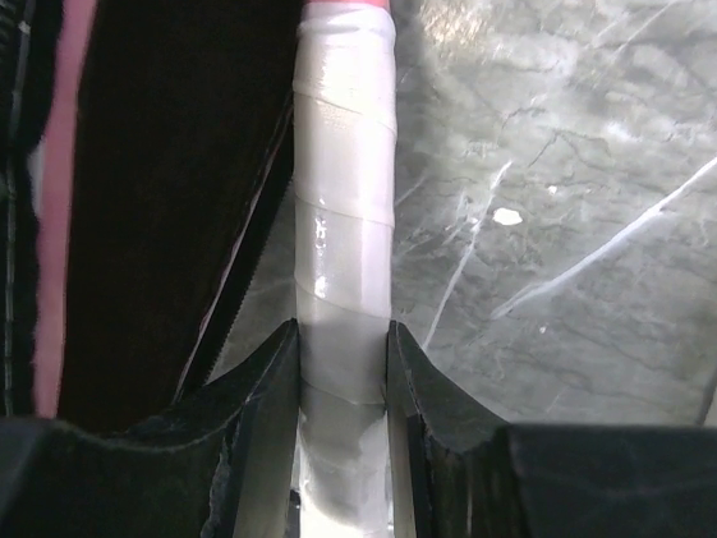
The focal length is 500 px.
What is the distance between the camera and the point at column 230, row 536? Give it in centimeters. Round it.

It's 6 cm away.

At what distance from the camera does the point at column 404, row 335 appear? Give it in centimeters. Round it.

Roughly 13 cm.

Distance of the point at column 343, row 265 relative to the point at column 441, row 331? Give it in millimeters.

It's about 59 mm.

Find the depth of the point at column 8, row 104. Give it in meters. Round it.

That's 0.07 m.

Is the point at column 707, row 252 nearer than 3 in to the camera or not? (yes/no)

no

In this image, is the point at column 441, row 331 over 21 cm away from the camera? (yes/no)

no

